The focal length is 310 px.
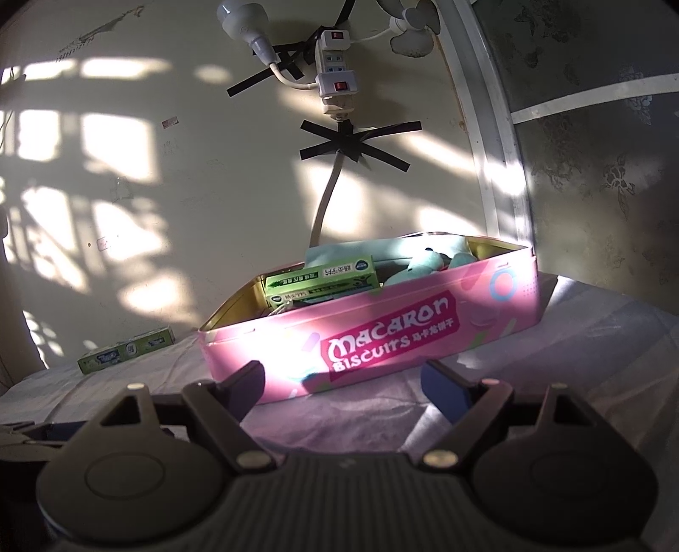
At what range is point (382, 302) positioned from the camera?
0.234 metres

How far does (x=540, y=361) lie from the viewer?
0.670 ft

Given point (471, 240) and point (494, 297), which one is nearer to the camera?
point (494, 297)

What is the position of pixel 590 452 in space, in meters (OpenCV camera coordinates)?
(0.053, 0.035, 0.047)

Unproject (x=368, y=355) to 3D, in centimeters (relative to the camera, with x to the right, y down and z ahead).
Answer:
(1.7, 5.0, 24.4)

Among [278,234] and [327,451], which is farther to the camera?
[278,234]

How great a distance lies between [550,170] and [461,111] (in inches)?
8.89

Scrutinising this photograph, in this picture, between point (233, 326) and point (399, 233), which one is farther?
point (399, 233)

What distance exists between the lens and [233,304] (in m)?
0.365

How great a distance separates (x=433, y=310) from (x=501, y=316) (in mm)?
67

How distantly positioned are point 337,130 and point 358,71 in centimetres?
13.5

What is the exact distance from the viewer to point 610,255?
363 millimetres

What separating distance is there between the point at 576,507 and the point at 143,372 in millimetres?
482

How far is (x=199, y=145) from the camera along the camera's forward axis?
0.479 metres

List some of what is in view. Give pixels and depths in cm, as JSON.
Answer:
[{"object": "teal plush toy", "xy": [420, 266], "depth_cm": 31.5}]

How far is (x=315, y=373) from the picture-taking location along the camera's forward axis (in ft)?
0.795

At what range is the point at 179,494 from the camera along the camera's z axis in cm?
4.2

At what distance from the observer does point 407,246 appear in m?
0.366
